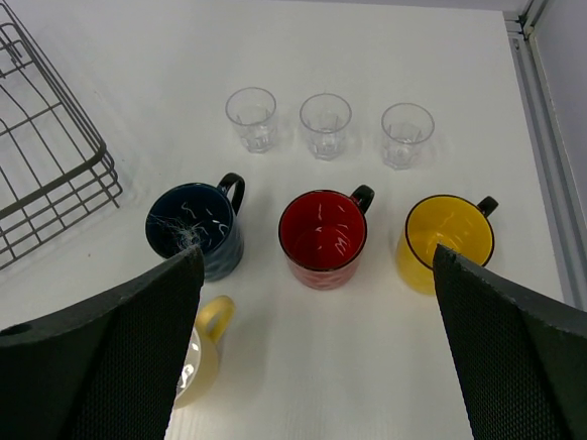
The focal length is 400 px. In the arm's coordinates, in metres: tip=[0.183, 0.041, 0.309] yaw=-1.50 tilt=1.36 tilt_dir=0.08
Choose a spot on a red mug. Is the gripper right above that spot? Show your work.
Red mug: at (324, 225)
Where the gripper would land: (322, 355)
Gap right in the picture ≈ 0.003 m
Gap up in the picture ≈ 0.138 m
Picture right, in the arm's axes = (cos(yaw), sin(yaw)) = (cos(-1.50), sin(-1.50)) = (0.071, -0.997)
Picture up, in the arm's axes = (-sin(yaw), cos(yaw)) = (0.997, 0.071)
Move = gap right × picture right + gap up × picture up = 0.003 × (0.071, -0.997) + 0.138 × (0.997, 0.071) = (0.138, 0.007) m
Goal = tip + move = (0.183, 0.041) + (0.138, 0.007) = (0.321, 0.048) m
Distance to move = √(0.138² + 0.007²) = 0.138 m
Lined up (within 0.02 m)? 0.138 ≥ 0.02, so no
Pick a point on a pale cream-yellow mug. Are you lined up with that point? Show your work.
Pale cream-yellow mug: at (200, 368)
Where the gripper would land: (322, 355)
Gap right in the picture ≈ -0.101 m
Gap up in the picture ≈ -0.021 m
Picture right, in the arm's axes = (cos(yaw), sin(yaw)) = (cos(-1.50), sin(-1.50)) = (0.071, -0.997)
Picture up, in the arm's axes = (-sin(yaw), cos(yaw)) = (0.997, 0.071)
Move = gap right × picture right + gap up × picture up = -0.101 × (0.071, -0.997) + (-0.021) × (0.997, 0.071) = (-0.028, 0.099) m
Goal = tip + move = (0.183, 0.041) + (-0.028, 0.099) = (0.155, 0.140) m
Distance to move = √((-0.028)² + 0.099²) = 0.103 m
Lined up (within 0.02 m)? 0.103 ≥ 0.02, so no
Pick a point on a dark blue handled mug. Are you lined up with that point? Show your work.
Dark blue handled mug: at (194, 213)
Where the gripper would land: (322, 355)
Gap right in the picture ≈ -0.144 m
Gap up in the picture ≈ 0.146 m
Picture right, in the arm's axes = (cos(yaw), sin(yaw)) = (cos(-1.50), sin(-1.50)) = (0.071, -0.997)
Picture up, in the arm's axes = (-sin(yaw), cos(yaw)) = (0.997, 0.071)
Move = gap right × picture right + gap up × picture up = -0.144 × (0.071, -0.997) + 0.146 × (0.997, 0.071) = (0.135, 0.154) m
Goal = tip + move = (0.183, 0.041) + (0.135, 0.154) = (0.318, 0.195) m
Distance to move = √(0.135² + 0.154²) = 0.205 m
Lined up (within 0.02 m)? 0.205 ≥ 0.02, so no
